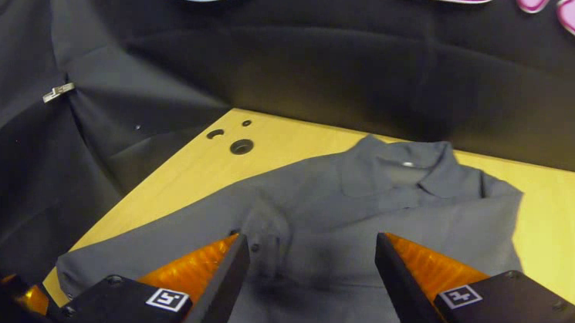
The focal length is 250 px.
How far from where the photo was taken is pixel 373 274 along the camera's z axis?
0.284 metres

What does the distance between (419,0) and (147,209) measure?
63.0 cm

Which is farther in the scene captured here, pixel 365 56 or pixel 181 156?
pixel 181 156

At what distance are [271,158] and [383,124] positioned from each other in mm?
252

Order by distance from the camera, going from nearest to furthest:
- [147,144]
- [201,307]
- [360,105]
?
[201,307] < [360,105] < [147,144]

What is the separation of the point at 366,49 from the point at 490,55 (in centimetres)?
19.1

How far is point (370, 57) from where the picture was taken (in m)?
0.333

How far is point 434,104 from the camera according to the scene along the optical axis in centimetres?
35.7

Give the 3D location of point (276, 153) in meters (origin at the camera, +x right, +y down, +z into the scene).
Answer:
(-0.024, -0.019, 0.544)

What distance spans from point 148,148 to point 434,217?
0.842 meters

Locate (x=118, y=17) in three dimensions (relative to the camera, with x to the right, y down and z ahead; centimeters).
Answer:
(-38.7, -33.9, 35.8)

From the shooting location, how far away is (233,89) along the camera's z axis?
588 millimetres

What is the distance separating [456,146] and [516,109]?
17.4 cm

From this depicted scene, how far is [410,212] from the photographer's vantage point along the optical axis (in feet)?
1.141

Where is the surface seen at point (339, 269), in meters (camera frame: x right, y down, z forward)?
(0.066, 0.167, 0.301)

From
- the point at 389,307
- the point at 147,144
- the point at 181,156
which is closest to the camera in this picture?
the point at 389,307

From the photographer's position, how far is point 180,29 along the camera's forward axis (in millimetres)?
418

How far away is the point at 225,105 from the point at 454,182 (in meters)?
0.605

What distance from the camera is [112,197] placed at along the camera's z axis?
2.284 ft

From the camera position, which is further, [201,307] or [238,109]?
[238,109]

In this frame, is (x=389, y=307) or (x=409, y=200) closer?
(x=389, y=307)

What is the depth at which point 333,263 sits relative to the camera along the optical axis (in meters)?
0.309

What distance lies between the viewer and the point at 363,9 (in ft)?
0.856
